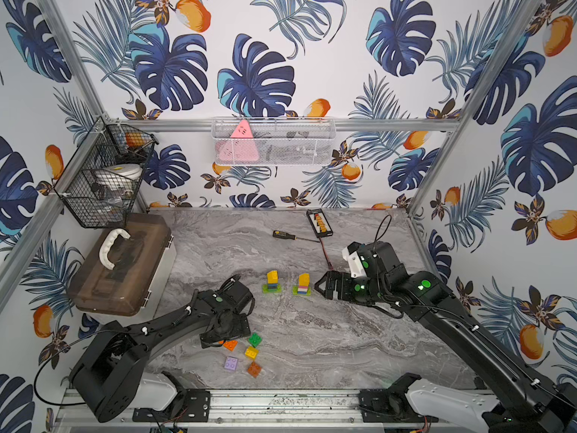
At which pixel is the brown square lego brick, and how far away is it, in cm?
(254, 369), 81.4 cm
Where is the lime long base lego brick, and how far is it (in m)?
(266, 288), 0.966 m
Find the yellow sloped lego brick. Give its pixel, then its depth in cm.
(252, 352), 82.7 cm
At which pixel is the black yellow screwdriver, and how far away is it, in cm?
(276, 233), 111.7 cm
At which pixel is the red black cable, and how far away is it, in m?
(322, 244), 1.113 m
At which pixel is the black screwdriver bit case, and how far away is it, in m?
(321, 227), 1.148 m
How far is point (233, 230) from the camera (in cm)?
116.0
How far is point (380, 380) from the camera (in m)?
0.81
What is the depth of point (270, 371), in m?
0.82
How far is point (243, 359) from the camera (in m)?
0.84
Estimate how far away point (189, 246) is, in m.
1.11
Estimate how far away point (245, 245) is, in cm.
111.5
